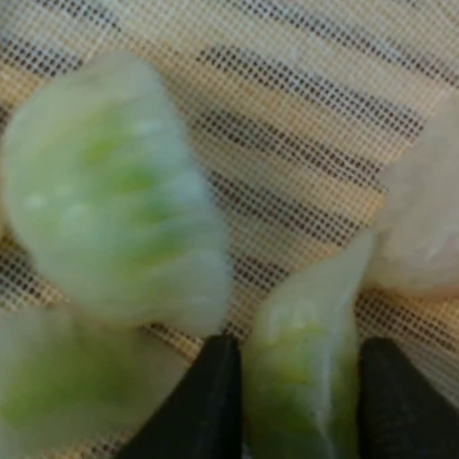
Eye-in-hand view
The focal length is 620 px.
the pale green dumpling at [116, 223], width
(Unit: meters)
0.031 metres.
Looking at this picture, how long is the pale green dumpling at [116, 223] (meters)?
0.045 metres.
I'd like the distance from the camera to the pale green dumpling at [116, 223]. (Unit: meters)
0.099 metres.
